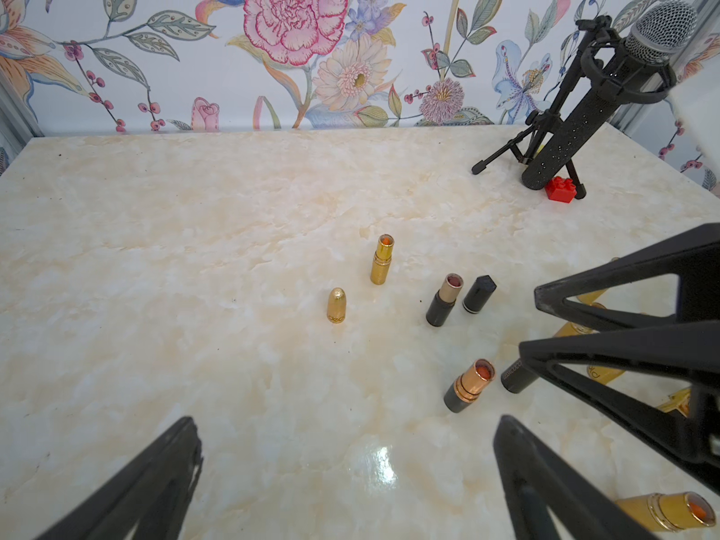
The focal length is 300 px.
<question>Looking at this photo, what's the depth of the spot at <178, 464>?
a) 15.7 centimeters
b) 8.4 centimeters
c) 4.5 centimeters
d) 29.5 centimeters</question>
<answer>b</answer>
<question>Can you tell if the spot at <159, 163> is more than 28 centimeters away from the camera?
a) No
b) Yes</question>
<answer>b</answer>
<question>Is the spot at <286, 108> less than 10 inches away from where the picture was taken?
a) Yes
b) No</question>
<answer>b</answer>
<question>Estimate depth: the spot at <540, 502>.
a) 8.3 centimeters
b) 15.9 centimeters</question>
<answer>a</answer>
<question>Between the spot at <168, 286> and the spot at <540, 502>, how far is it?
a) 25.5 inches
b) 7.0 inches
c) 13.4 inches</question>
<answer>c</answer>
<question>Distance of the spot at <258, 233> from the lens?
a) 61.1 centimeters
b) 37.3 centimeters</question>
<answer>b</answer>
